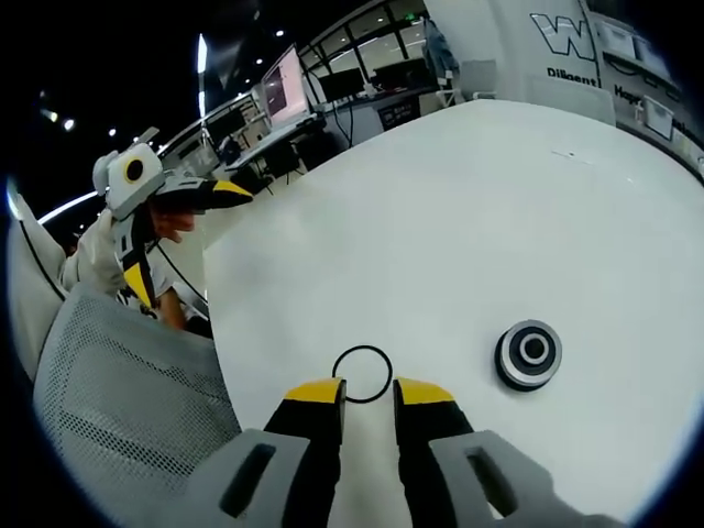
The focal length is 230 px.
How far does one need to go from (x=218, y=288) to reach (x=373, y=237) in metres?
0.235

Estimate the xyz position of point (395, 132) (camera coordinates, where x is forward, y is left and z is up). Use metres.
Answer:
(0.543, -0.086, 0.368)

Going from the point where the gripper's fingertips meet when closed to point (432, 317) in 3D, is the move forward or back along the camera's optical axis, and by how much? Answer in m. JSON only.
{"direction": "forward", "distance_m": 0.036}

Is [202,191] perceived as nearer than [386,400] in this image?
No

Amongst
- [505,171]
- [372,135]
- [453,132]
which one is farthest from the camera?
[372,135]

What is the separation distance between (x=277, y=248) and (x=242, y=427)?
0.231 metres

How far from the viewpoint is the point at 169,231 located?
0.227m

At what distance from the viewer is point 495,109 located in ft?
1.779

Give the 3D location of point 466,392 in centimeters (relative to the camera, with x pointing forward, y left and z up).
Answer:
(11.7, -6.3, -7.4)

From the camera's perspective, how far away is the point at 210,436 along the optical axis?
0.127 metres

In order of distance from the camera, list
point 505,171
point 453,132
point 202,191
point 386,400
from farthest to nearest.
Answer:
point 453,132, point 505,171, point 202,191, point 386,400

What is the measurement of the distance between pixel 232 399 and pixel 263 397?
0.038 metres

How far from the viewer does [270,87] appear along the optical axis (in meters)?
0.579

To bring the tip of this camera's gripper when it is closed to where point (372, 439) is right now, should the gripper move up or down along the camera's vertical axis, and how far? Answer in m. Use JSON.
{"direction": "down", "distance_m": 0.042}

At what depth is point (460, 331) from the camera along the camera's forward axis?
14.6 centimetres

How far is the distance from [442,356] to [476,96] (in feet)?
6.628

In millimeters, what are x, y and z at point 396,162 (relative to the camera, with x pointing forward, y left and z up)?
(382, -59, 192)

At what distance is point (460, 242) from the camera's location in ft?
0.664

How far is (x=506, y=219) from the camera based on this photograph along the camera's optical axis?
0.202 m

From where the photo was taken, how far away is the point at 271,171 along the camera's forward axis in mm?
3382

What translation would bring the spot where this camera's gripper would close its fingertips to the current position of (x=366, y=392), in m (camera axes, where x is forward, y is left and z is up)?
(0.014, 0.002, -0.019)

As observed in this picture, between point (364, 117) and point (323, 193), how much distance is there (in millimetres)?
1891

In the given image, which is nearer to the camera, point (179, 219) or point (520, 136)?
point (179, 219)

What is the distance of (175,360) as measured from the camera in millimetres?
162

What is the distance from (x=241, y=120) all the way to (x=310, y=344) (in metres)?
3.755

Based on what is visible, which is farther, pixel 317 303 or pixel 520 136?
pixel 520 136

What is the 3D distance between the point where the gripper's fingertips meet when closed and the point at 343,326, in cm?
6.3
